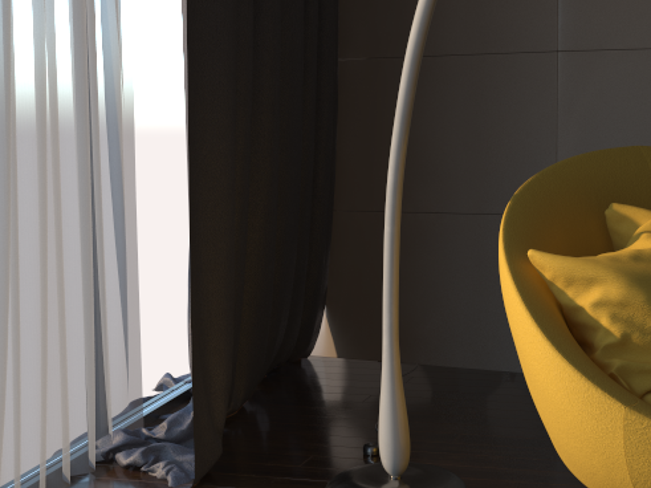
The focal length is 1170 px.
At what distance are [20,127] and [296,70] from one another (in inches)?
60.5

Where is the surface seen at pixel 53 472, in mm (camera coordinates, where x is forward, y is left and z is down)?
(3468, 791, 669)

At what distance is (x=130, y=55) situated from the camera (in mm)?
3980

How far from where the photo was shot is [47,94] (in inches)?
135

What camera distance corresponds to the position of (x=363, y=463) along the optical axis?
3.72m

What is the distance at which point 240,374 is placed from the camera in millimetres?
4368

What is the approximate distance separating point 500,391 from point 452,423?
57 centimetres

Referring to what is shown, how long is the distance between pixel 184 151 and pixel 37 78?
1437mm

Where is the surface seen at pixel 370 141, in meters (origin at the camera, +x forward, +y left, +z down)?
(5.34, -0.21, -0.47)

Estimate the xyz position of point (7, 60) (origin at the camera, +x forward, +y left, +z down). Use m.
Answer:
(3.08, 0.81, -0.47)

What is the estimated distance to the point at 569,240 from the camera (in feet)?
10.7

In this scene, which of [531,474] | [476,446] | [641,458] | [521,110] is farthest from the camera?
[521,110]

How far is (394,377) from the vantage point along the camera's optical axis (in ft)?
10.9

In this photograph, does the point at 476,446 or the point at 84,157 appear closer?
the point at 84,157

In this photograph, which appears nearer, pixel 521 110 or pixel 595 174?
pixel 595 174

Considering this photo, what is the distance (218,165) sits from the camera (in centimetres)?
369

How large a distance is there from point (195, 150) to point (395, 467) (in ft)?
3.74

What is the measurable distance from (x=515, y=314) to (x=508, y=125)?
228 centimetres

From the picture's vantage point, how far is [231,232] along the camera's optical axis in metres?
3.74

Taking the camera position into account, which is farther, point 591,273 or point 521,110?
point 521,110

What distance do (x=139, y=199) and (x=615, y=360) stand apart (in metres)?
2.05

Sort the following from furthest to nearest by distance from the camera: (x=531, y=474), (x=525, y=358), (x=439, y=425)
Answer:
(x=439, y=425)
(x=531, y=474)
(x=525, y=358)

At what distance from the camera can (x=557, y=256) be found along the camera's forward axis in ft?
9.58
